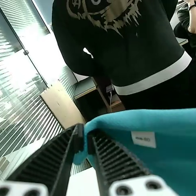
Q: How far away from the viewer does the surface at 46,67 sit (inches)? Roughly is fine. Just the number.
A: 83
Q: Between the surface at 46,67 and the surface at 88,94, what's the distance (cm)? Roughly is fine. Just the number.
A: 83
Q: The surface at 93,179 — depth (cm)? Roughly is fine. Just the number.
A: 61
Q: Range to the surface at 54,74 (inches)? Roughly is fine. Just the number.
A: 88
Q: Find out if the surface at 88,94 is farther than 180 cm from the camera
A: yes
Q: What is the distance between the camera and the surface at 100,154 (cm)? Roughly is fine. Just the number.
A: 10
